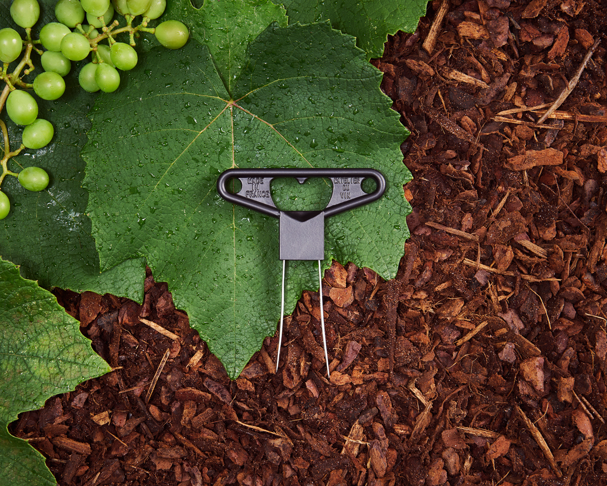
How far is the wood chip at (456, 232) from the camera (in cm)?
54.1
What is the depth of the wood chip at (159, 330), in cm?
54.6
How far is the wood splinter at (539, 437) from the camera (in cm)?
54.0
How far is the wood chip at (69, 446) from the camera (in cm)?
54.8
